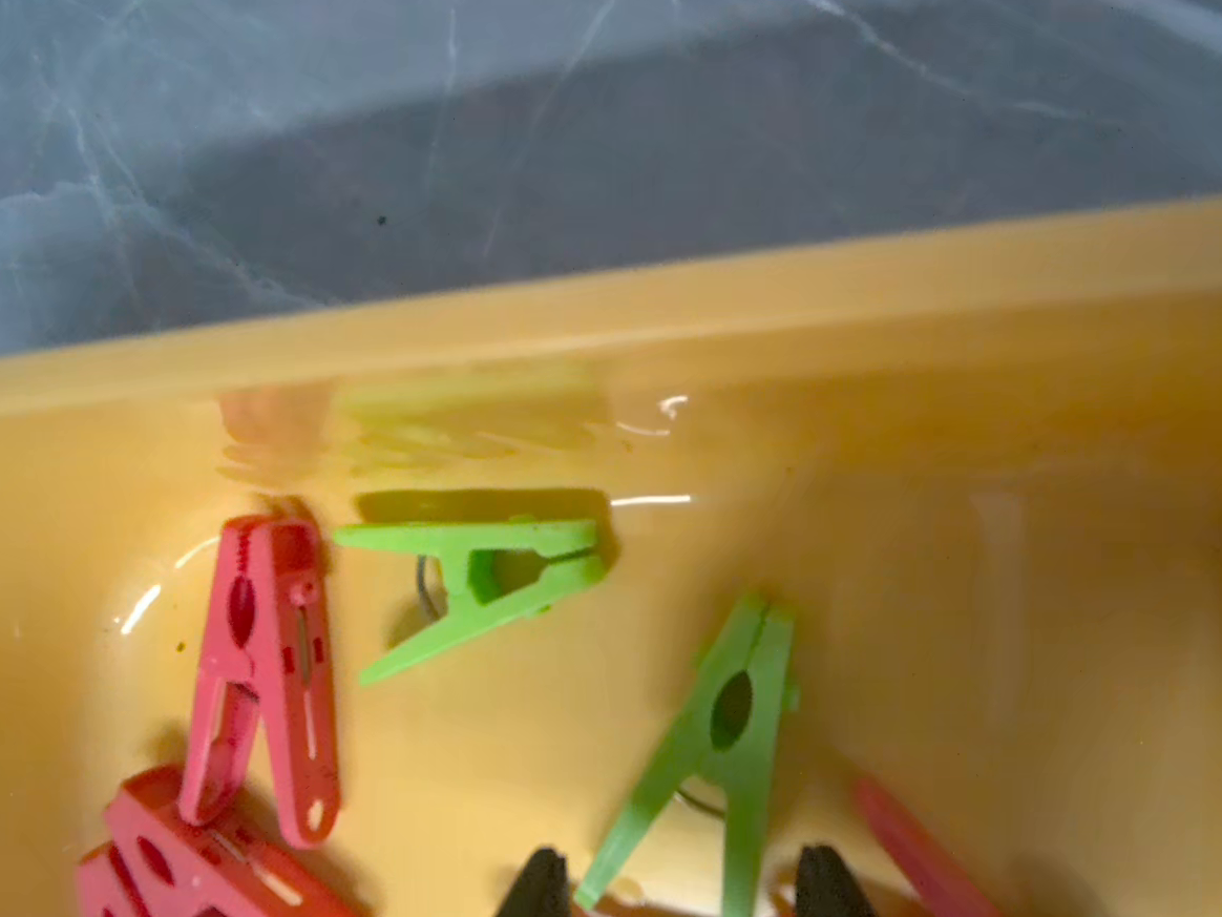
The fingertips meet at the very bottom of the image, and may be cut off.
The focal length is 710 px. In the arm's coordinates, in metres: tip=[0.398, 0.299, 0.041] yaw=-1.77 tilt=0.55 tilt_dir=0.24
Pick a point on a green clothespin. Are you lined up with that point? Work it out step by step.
Green clothespin: at (725, 748)
Where the gripper would land: (696, 813)
Offset right in the image: about 0.005 m
Offset up in the image: about 0.011 m
Image right, in the arm's axes = (cos(yaw), sin(yaw)) = (cos(-1.77), sin(-1.77)) = (-0.198, -0.980)
Image up, in the arm's axes = (-sin(yaw), cos(yaw)) = (0.980, -0.198)
Move = offset right * image right + offset up * image up = 0.005 * (-0.198, -0.980) + 0.011 * (0.980, -0.198) = (0.010, -0.007) m
Target = tip + move = (0.398, 0.299) + (0.010, -0.007) = (0.408, 0.292) m
Length of the move = sqrt(0.010^2 + (-0.007)^2) = 0.012 m
Lined up (within 0.02 m)? 0.012 < 0.02, so yes
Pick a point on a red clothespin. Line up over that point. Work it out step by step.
Red clothespin: at (264, 665)
Where the gripper would land: (696, 813)
Offset right in the image: about -0.078 m
Offset up in the image: about 0.020 m
Image right, in the arm's axes = (cos(yaw), sin(yaw)) = (cos(-1.77), sin(-1.77)) = (-0.198, -0.980)
Image up, in the arm's axes = (-sin(yaw), cos(yaw)) = (0.980, -0.198)
Move = offset right * image right + offset up * image up = -0.078 * (-0.198, -0.980) + 0.020 * (0.980, -0.198) = (0.035, 0.072) m
Target = tip + move = (0.398, 0.299) + (0.035, 0.072) = (0.433, 0.371) m
Length of the move = sqrt(0.035^2 + 0.072^2) = 0.080 m
Lined up to begin with (within 0.02 m)? 0.080 >= 0.02, so no
